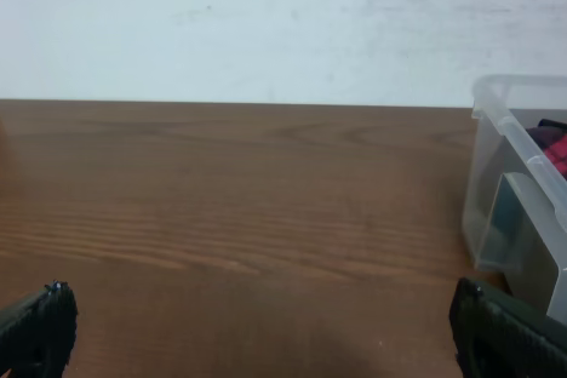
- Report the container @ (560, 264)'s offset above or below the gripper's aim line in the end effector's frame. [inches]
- The TCP, moving up or down in the gripper frame to center on the container @ (560, 264), needs to go 2.3 in down.
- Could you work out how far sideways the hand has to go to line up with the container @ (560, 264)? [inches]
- Roughly 6.0 in to the right for the container @ (560, 264).
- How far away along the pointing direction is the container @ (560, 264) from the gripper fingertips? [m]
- Approx. 0.079 m.
